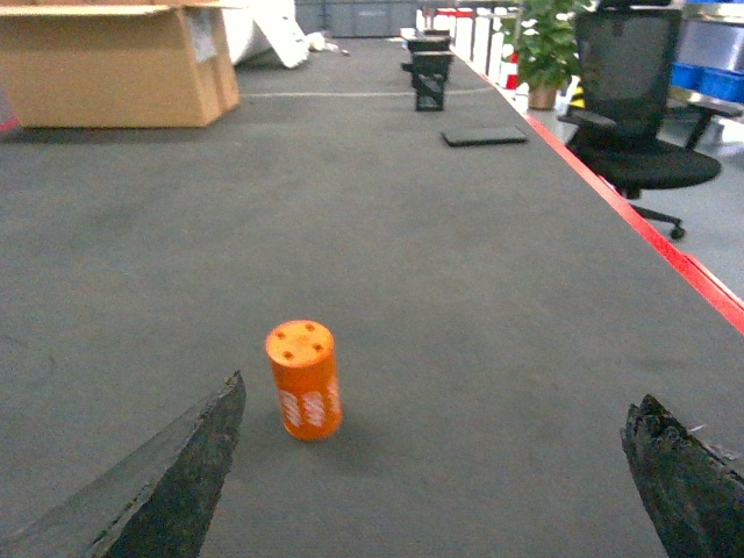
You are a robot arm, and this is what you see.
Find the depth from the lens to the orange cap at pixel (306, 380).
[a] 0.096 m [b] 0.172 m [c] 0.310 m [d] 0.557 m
c
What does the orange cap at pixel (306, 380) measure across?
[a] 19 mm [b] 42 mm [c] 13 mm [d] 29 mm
b
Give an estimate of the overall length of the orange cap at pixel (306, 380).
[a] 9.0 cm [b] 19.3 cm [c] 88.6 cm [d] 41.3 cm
a
